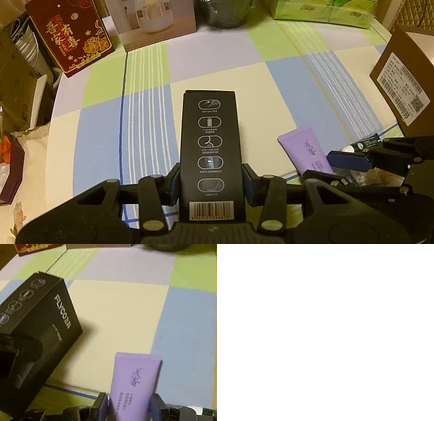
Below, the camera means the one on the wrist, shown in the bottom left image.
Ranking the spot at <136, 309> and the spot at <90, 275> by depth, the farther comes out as the spot at <90, 275>.
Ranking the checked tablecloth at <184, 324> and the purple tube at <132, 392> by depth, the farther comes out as the checked tablecloth.
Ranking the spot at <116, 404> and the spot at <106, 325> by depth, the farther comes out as the spot at <106, 325>.
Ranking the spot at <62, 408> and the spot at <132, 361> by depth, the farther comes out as the spot at <62, 408>.
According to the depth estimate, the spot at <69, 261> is 0.356 meters from the camera.
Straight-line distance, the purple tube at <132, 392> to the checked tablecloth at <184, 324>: 0.121 meters.
